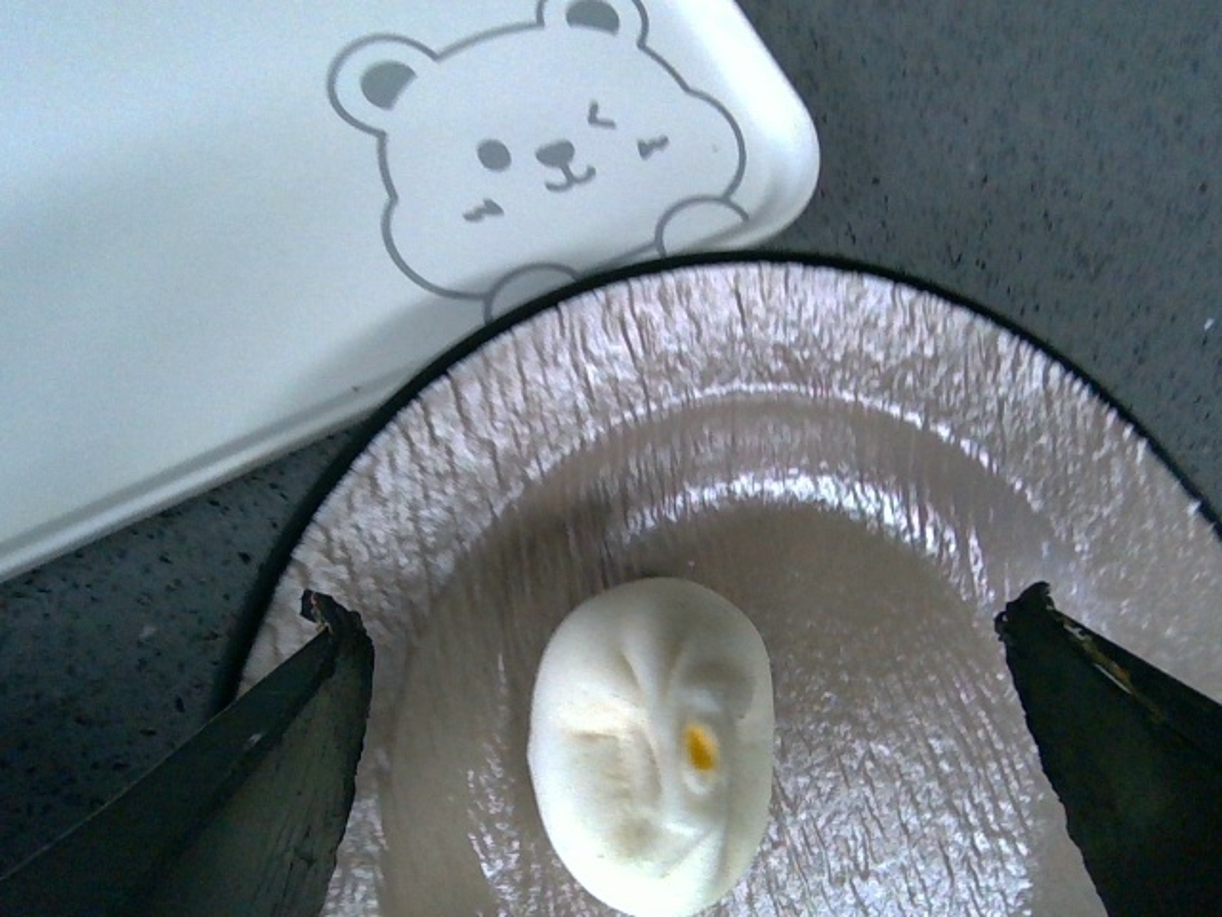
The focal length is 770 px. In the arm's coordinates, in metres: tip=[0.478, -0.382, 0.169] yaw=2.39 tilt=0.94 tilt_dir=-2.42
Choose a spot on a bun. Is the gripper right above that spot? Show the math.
Bun: pixel (652, 740)
Spot straight below the gripper: (625, 673)
Gap right in the image ≈ 0.005 m
Gap up in the image ≈ -0.011 m
Image right, in the arm's axes = (cos(yaw), sin(yaw)) = (cos(2.39), sin(2.39)) = (-0.731, 0.683)
Image up, in the arm's axes = (-sin(yaw), cos(yaw)) = (-0.683, -0.731)
Move = gap right * image right + gap up * image up = 0.005 * (-0.731, 0.683) + (-0.011) * (-0.683, -0.731) = (0.004, 0.011) m
Goal = tip + move = (0.478, -0.382) + (0.004, 0.011) = (0.482, -0.371) m
Length of the move = sqrt(0.004^2 + 0.011^2) = 0.012 m
Lined up (within 0.02 m)? 0.012 < 0.02, so yes
